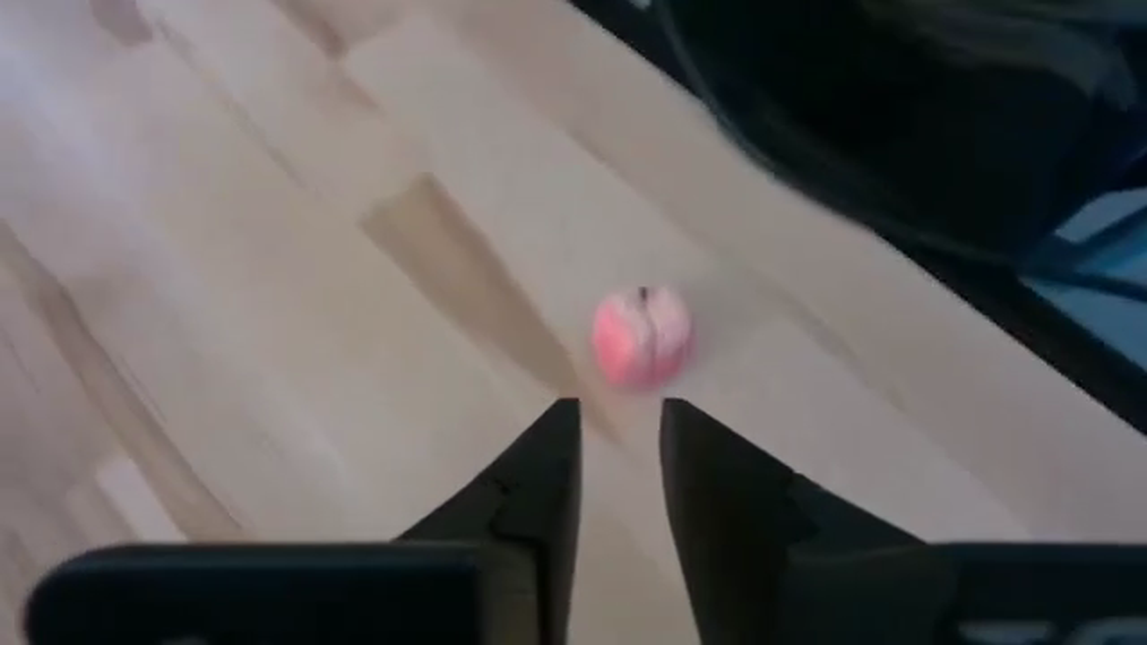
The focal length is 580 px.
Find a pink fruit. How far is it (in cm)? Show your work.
Pixel: (642, 323)
Opposite edges: (592, 336), (690, 336)
Span in the image = 690 - 592 = 98 px
Physical span: about 3.0 cm
Distance = focal length * physical span / span in the image = 580 * 3.0 / 98 = 17.8 cm
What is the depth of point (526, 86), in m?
0.23
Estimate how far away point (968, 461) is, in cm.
18.2
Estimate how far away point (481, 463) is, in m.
0.17
